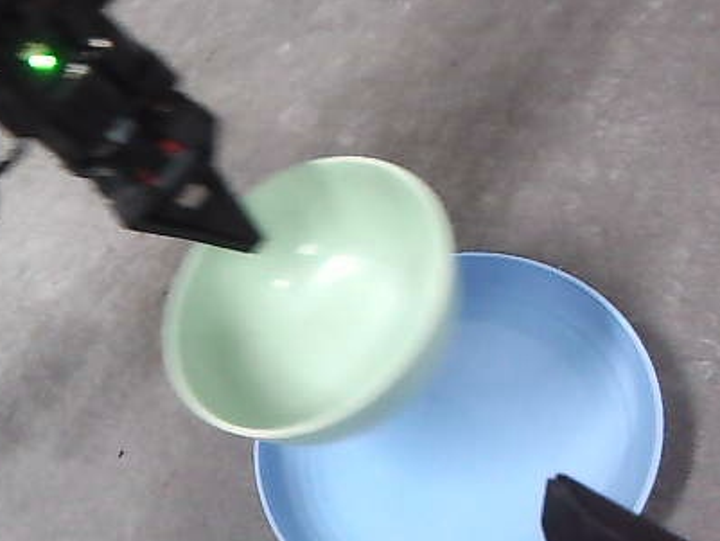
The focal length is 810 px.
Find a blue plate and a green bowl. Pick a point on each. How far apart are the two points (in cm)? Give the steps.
Blue plate: pixel (485, 473), depth ≈ 39.5 cm
Green bowl: pixel (315, 295), depth ≈ 41.6 cm
Difference across the image ≈ 11.9 cm
Depth difference = 41.6 - 39.5 = 2.1 cm
Straight-line distance = √(difference across the image² + depth difference²) = √(11.9² + 2.1²) = 12.1 cm
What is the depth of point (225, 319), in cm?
41.4
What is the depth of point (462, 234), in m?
0.48
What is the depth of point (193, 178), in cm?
35.5
